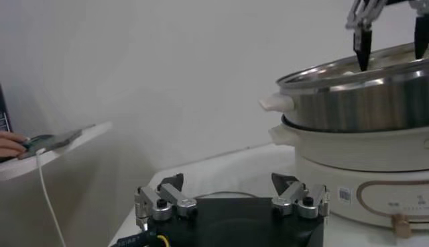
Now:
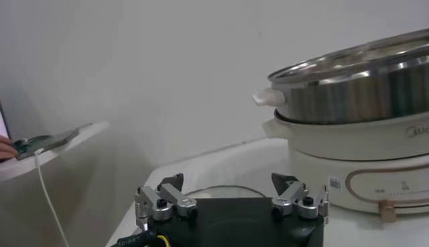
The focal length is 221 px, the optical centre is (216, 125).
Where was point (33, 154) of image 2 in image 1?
[35, 154]
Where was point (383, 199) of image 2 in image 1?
[396, 213]
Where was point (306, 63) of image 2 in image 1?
[316, 68]
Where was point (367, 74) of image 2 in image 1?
[382, 81]
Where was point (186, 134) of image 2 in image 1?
[190, 138]
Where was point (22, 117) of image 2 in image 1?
[26, 116]
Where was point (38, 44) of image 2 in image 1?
[45, 44]
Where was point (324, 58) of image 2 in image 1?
[335, 63]
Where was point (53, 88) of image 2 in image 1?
[58, 88]
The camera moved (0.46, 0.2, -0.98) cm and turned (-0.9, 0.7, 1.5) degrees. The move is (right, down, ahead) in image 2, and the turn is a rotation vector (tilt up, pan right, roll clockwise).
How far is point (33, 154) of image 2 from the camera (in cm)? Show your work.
Same point in image 1: (35, 154)
Lens distortion: small
With the camera's turn undone = (35, 154) rotated by (0.9, -0.7, -1.5) degrees = (32, 156)
Shift in y = 156 - 154 = 2 px, too small to triangulate
Estimated depth ≈ 38.6 cm
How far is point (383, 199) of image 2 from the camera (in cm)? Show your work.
Same point in image 1: (396, 213)
Lens distortion: small
With the camera's turn undone = (396, 213) rotated by (0.9, -0.7, -1.5) degrees = (393, 204)
Shift in x = 393 - 383 = 10 px
Pixels from centre = 393 - 216 = 177 px
Depth = (focal length · move right - pixels from centre · move ahead) / shift = (221 · 0.46 - 177 · (-0.98)) / 10 = (101.66 - (-173.46)) / 10 = 275.12 / 10 = 27.5 cm
